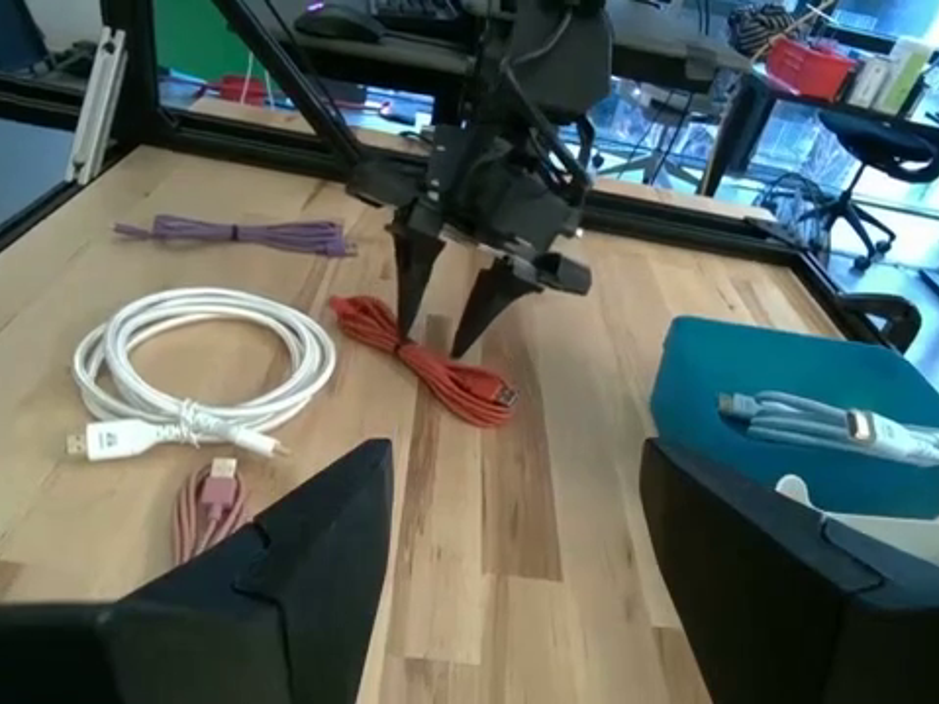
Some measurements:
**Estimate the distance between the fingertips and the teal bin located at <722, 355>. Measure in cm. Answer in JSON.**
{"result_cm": 38.4}

